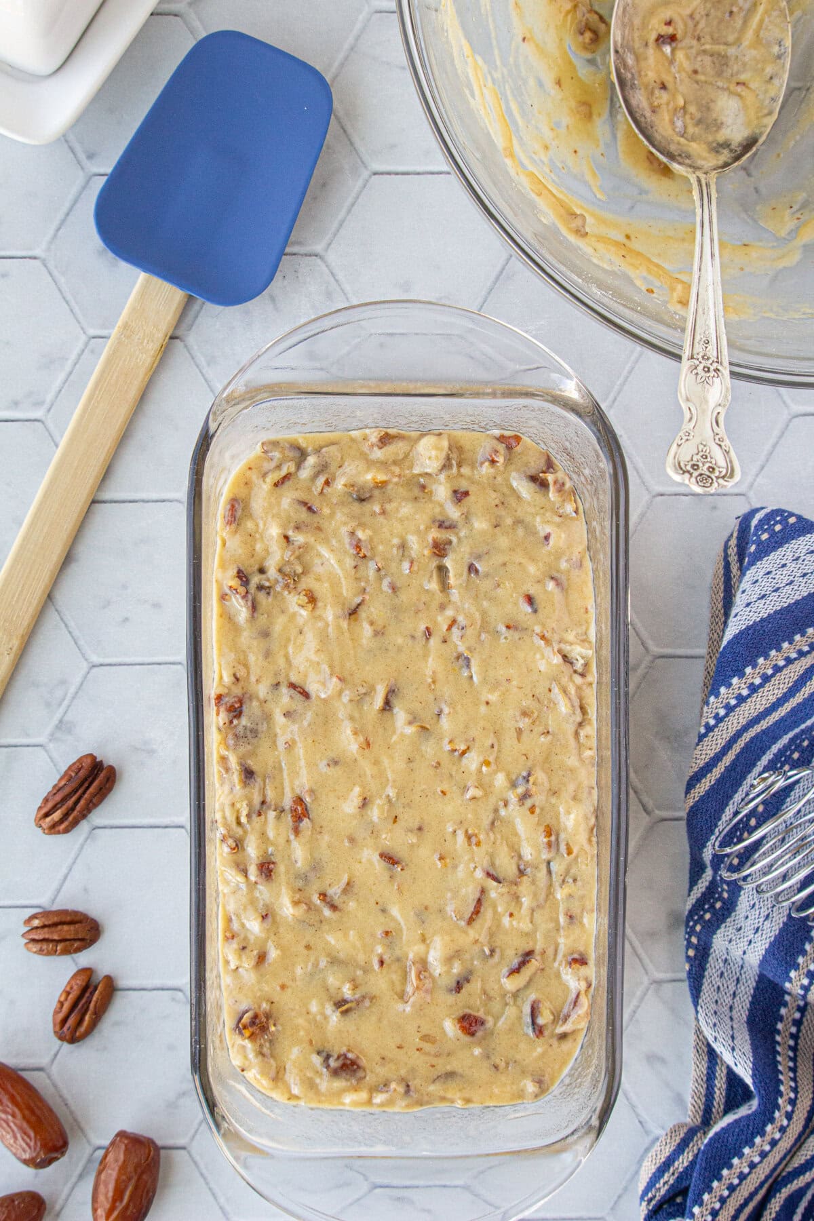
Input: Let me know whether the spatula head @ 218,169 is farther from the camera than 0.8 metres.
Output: no
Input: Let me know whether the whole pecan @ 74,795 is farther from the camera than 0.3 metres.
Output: yes
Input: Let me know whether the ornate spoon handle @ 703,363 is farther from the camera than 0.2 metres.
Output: yes
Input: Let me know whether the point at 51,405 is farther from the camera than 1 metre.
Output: no
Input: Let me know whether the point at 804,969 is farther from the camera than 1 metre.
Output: no
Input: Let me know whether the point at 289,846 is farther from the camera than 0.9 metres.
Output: no
